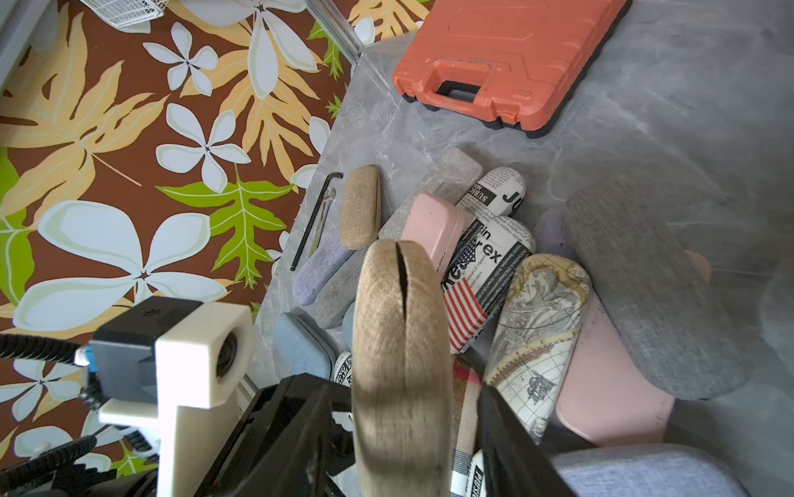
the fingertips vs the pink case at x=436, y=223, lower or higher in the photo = Lower.
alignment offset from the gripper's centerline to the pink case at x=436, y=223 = Right: 4.2 cm; down: 2.3 cm.
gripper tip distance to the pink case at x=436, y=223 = 22.1 cm.
